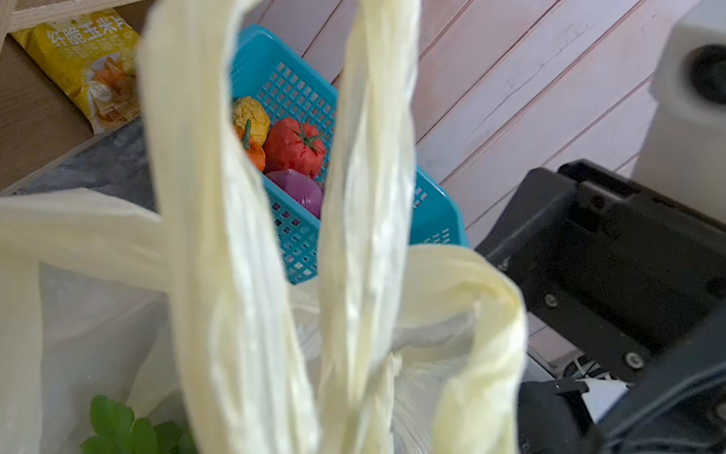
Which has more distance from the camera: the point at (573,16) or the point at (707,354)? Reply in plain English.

The point at (573,16) is farther.

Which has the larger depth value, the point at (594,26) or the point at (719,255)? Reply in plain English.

The more distant is the point at (594,26).

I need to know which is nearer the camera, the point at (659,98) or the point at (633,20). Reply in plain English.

The point at (659,98), it seems.

